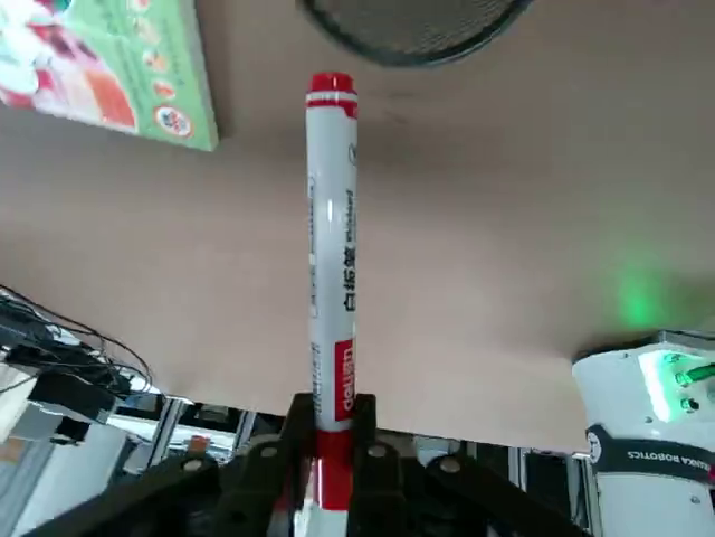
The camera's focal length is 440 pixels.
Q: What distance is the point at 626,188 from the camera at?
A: 0.322 m.
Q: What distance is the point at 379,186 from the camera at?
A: 0.363 m.
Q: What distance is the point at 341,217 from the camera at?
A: 0.124 m.
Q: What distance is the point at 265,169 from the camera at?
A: 0.367 m.
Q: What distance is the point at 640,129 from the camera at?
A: 0.278 m.
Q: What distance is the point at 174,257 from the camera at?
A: 0.524 m.
